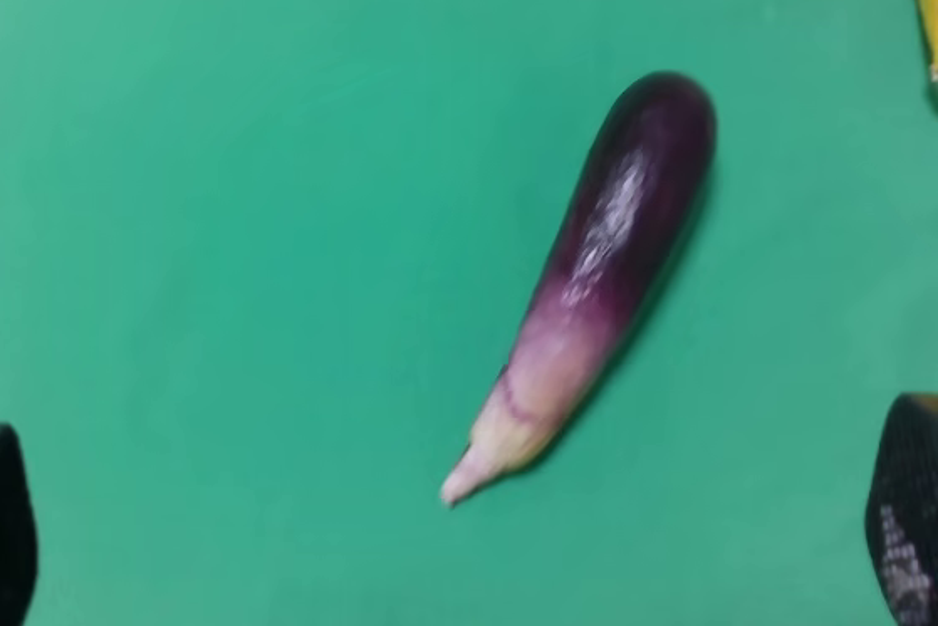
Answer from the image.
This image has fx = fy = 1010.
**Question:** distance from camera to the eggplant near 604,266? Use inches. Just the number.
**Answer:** 13.4

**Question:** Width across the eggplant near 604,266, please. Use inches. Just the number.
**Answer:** 1.3

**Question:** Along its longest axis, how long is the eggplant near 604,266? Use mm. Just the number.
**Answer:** 148

